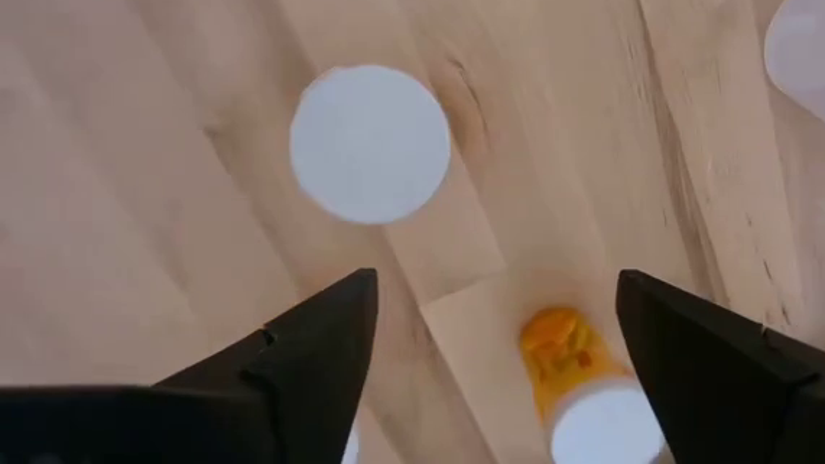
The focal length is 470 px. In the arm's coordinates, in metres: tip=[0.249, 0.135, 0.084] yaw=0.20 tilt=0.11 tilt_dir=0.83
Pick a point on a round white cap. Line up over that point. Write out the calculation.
Round white cap: at (604, 430)
Going straight down, the gripper lands at: (461, 179)
Offset right in the picture ≈ 0.048 m
Offset up in the picture ≈ -0.080 m
Picture right, in the arm's axes = (cos(yaw), sin(yaw)) = (cos(0.20), sin(0.20)) = (0.980, 0.199)
Picture up, in the arm's axes = (-sin(yaw), cos(yaw)) = (-0.199, 0.980)
Move = offset right · picture right + offset up · picture up = 0.048 · (0.980, 0.199) + (-0.080) · (-0.199, 0.980) = (0.063, -0.069) m
Target = tip + move = (0.249, 0.135) + (0.063, -0.069) = (0.312, 0.066) m
Distance to move = √(0.063² + (-0.069)²) = 0.093 m
Lined up already (within 0.02 m)? 0.093 ≥ 0.02, so no
